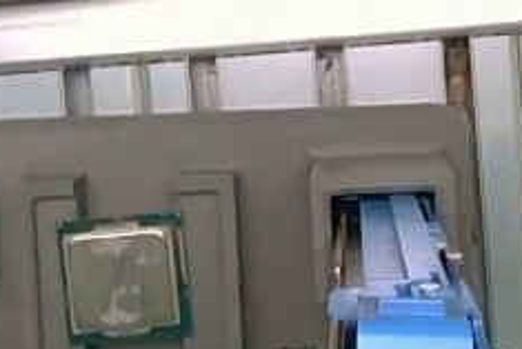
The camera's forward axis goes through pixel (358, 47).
position of the processor chip wrt camera, x right, y down, z forward, units cm?
(-7.0, 6.9, 25.8)
